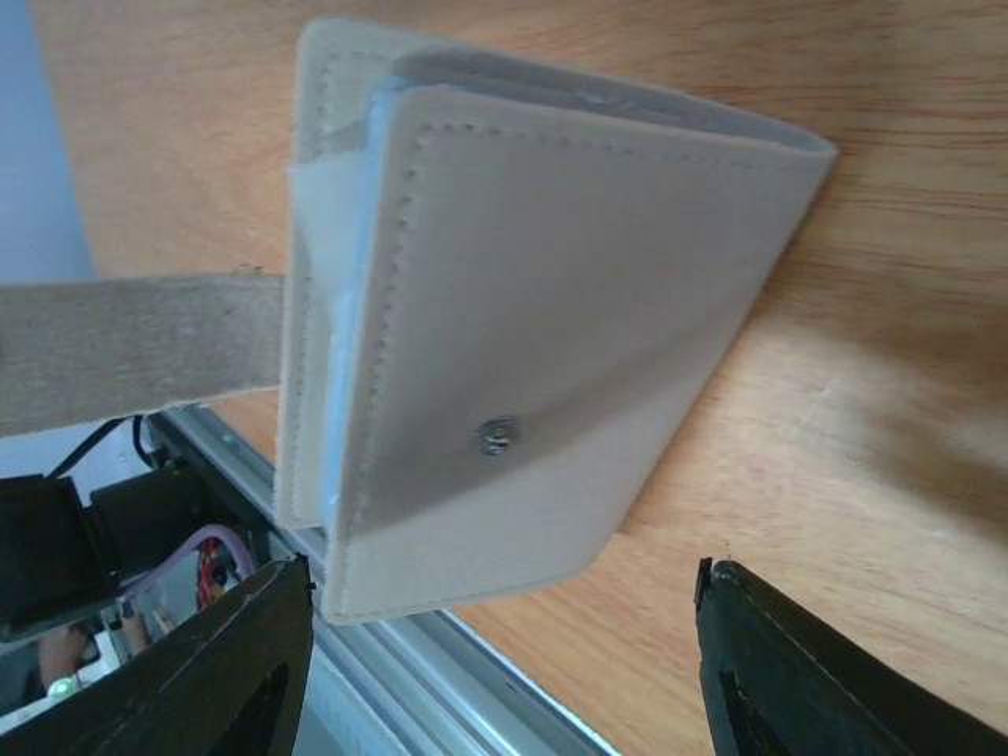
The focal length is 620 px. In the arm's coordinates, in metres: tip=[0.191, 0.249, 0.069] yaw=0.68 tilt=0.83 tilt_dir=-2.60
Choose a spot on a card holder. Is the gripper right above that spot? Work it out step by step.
Card holder: pixel (537, 248)
Where the gripper would land: (708, 467)
Offset right in the image ~ 0.001 m
Offset up in the image ~ 0.052 m
Image right, in the arm's axes = (cos(yaw), sin(yaw)) = (cos(0.68), sin(0.68)) = (0.778, 0.629)
Image up, in the arm's axes = (-sin(yaw), cos(yaw)) = (-0.629, 0.778)
Move = offset right * image right + offset up * image up = 0.001 * (0.778, 0.629) + 0.052 * (-0.629, 0.778) = (-0.032, 0.041) m
Target = tip + move = (0.191, 0.249) + (-0.032, 0.041) = (0.159, 0.290) m
Distance to move = sqrt((-0.032)**2 + 0.041**2) = 0.052 m
Lined up (within 0.02 m)? 0.052 >= 0.02, so no
